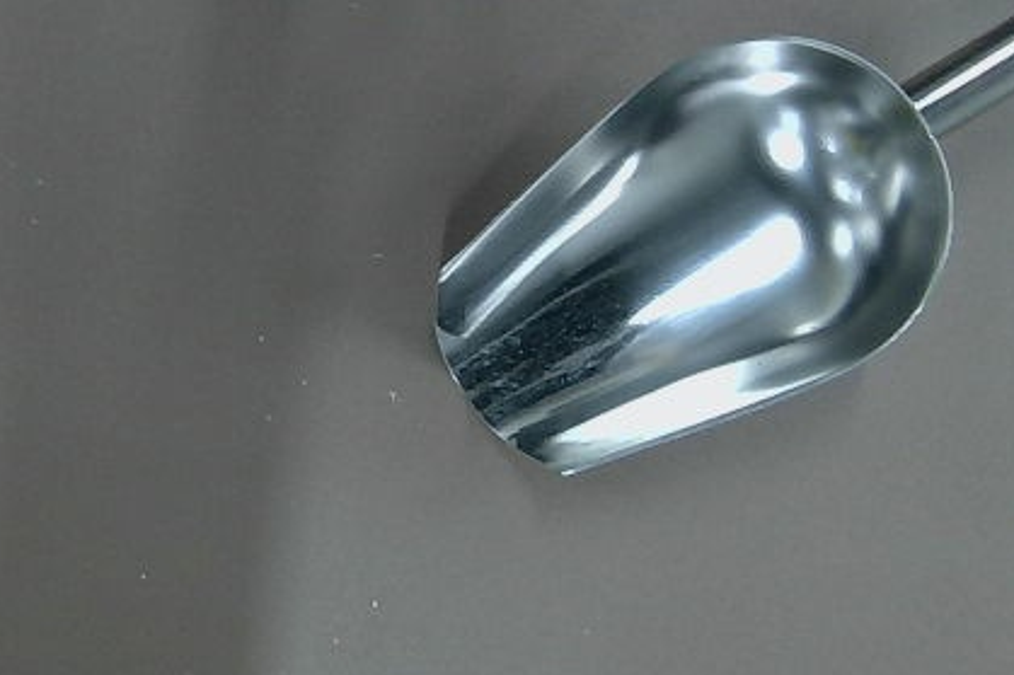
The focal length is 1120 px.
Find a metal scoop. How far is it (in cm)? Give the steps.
Location: (717, 252)
Edge pixels: (783, 39), (900, 331)
Size in pixels = √((900 − 783)² + (331 − 39)²) = 315 px
True size ≈ 8.8 cm
Depth = focal length × true size / size in pixels = 1120 × 8.8 / 315 = 31.3 cm
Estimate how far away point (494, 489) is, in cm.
34.3
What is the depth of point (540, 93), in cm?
34.6
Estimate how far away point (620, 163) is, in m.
0.329
